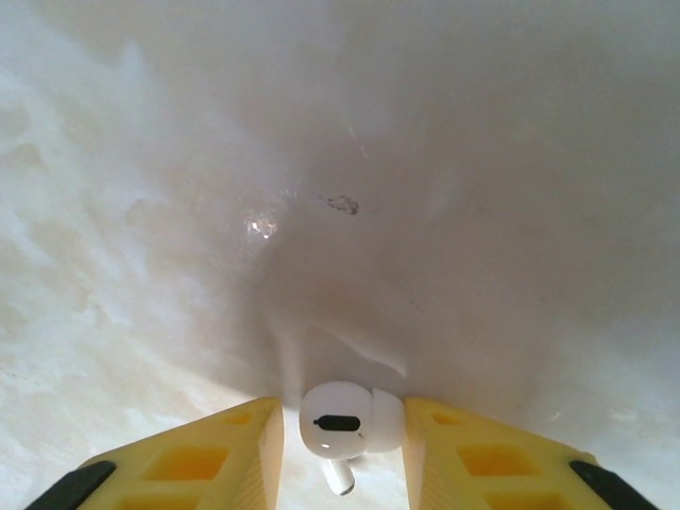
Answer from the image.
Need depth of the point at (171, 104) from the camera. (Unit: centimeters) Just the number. 7.4
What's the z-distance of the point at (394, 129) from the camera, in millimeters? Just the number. 69
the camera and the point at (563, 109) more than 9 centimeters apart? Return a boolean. false
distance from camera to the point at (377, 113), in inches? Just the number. 2.7
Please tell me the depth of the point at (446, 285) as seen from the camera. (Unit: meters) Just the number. 0.079
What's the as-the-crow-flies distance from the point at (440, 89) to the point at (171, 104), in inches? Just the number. 1.8
